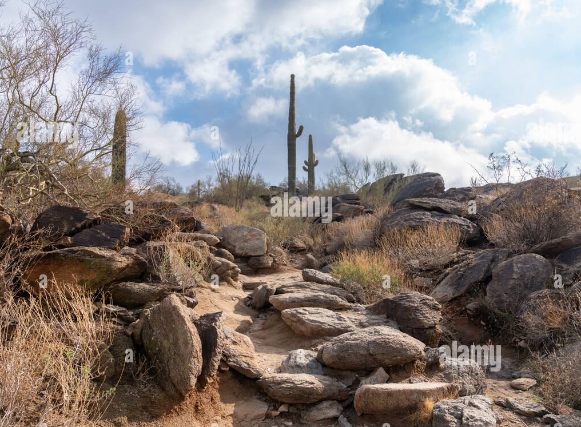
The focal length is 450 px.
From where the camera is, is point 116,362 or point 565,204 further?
point 565,204

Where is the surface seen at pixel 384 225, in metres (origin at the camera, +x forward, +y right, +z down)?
(11.01, 2.34, 0.30)

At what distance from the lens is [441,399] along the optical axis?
4296 millimetres

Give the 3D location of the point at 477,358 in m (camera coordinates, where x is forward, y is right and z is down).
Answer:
(5.80, 2.50, 1.94)

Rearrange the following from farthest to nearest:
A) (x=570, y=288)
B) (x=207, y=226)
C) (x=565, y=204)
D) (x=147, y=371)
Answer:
(x=207, y=226) > (x=565, y=204) > (x=570, y=288) > (x=147, y=371)

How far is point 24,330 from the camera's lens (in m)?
3.98

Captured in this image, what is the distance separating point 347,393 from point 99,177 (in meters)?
6.42

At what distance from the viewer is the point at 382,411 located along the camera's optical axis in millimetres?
4255

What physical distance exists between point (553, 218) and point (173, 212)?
7.44m

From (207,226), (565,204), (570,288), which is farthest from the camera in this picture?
(207,226)

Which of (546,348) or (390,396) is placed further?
(546,348)

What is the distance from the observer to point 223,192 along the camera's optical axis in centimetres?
1829

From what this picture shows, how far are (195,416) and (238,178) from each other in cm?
1296

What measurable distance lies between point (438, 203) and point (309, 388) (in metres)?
7.75

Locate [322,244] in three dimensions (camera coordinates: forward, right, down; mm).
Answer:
(12531, 915, 894)

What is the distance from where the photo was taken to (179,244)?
7.27 m

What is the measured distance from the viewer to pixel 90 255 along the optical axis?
529 cm

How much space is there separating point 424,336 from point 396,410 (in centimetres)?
187

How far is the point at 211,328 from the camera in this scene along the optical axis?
4812 mm

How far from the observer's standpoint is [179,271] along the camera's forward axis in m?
6.47

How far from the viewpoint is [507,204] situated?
387 inches

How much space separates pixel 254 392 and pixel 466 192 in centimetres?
1038

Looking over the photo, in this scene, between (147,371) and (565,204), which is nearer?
(147,371)
